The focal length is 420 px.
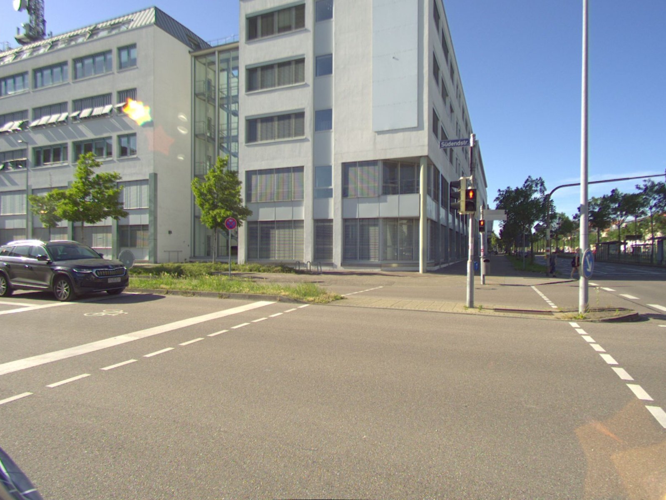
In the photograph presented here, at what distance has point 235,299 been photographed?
11721 millimetres

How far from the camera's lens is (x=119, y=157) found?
112ft

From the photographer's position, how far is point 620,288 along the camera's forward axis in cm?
1676

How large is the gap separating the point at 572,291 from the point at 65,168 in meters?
39.3

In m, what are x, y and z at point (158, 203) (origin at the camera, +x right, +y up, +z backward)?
(-13.94, 3.57, -32.85)

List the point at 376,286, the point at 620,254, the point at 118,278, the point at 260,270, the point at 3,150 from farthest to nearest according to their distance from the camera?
the point at 620,254
the point at 3,150
the point at 260,270
the point at 376,286
the point at 118,278

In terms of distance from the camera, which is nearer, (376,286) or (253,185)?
(376,286)

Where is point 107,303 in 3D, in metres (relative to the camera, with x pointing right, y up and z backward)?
(-6.07, -1.41, -11.07)

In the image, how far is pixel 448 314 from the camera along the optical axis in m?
9.50

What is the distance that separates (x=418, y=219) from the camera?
88.1 feet

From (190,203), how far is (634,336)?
34.5 meters

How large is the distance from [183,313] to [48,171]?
36400 millimetres

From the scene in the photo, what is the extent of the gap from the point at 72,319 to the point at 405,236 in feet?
67.2

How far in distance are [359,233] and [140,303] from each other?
16864 mm

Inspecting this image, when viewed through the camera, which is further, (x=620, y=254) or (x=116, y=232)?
(x=620, y=254)

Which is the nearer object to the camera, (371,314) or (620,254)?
(371,314)

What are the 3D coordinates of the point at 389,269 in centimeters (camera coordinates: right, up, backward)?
(351, -118, -2572)

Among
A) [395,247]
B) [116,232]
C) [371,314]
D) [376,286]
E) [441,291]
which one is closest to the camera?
[371,314]

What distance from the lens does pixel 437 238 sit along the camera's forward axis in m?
29.5

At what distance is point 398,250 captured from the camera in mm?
26216

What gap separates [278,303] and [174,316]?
282cm

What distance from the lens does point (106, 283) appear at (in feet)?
38.3

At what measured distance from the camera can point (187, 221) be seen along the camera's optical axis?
35946mm
